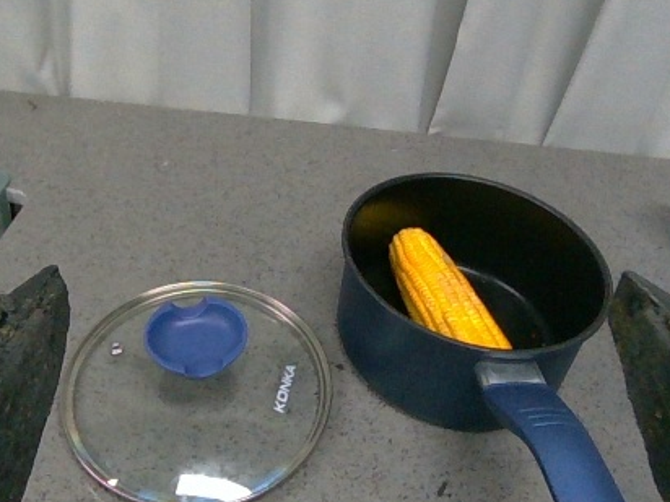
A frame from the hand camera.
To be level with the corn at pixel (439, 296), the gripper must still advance 9.4 inches.
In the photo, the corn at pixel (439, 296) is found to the right of the gripper.
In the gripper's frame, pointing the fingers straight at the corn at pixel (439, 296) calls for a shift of 3.7 inches to the right and 8.1 inches down.
